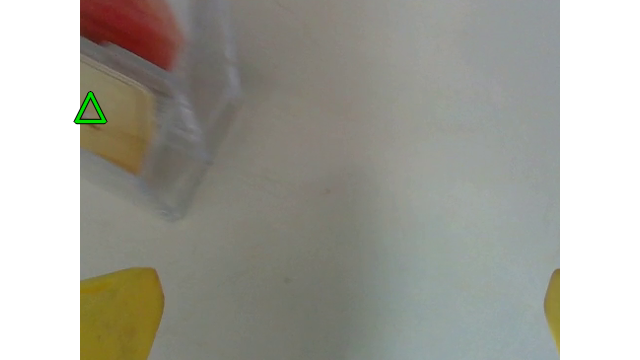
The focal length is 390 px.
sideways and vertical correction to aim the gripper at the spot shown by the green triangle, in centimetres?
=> Translate 9.2 cm left and 2.6 cm up.
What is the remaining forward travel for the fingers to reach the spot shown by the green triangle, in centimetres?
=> 5.6 cm or so.
